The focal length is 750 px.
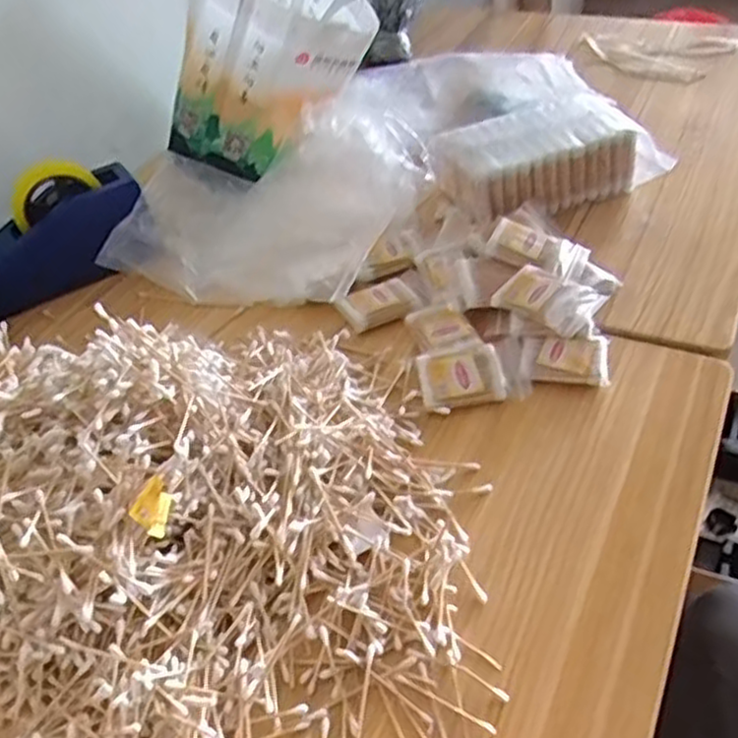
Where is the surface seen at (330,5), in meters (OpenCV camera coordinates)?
(-0.049, -0.459, 0.942)

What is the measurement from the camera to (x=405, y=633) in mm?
504

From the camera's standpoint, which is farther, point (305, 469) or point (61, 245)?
point (61, 245)

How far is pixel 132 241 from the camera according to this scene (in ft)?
2.646

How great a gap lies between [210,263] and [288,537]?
0.400 m

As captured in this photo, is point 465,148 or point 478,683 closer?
point 478,683

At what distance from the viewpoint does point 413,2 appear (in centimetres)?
119.9

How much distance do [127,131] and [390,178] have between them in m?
0.367

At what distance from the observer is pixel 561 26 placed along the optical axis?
1266 mm

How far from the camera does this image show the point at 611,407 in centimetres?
63.9

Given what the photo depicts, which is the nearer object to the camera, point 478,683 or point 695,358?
point 478,683

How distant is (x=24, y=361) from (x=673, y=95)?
2.965 feet

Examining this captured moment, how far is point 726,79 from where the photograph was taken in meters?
1.070

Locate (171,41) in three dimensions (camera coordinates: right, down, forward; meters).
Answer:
(-0.277, -0.460, 1.049)

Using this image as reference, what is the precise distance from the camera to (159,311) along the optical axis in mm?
824

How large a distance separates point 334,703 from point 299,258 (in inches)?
19.27

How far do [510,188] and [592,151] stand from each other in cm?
10.1

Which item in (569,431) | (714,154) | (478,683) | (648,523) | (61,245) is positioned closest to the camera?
(478,683)

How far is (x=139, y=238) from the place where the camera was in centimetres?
81.2

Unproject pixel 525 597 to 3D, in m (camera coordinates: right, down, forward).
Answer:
(0.110, 0.160, 0.522)

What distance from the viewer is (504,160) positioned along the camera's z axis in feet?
2.646

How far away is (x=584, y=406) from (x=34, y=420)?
1.469ft

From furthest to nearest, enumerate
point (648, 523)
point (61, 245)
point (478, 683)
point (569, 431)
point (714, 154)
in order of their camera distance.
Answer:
point (714, 154), point (61, 245), point (569, 431), point (648, 523), point (478, 683)
